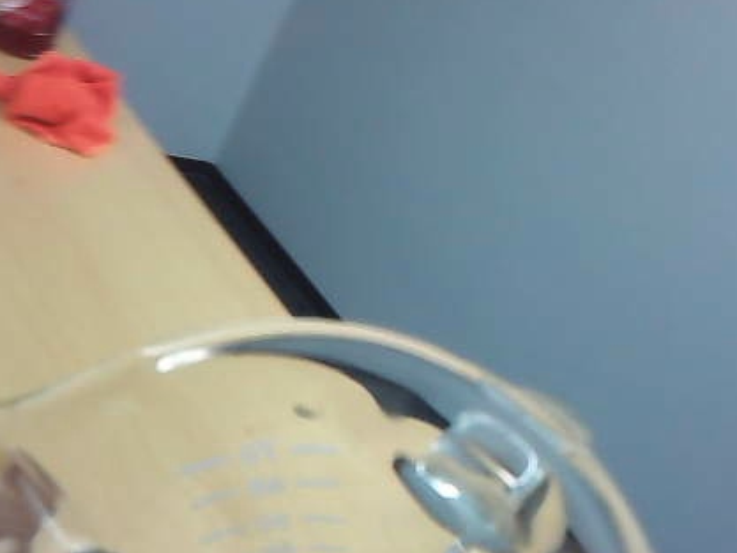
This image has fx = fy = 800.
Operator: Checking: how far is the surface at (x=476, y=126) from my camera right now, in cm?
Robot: 189.1 cm
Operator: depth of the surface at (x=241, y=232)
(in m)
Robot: 2.480 m
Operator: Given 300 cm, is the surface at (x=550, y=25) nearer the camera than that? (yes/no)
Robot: yes
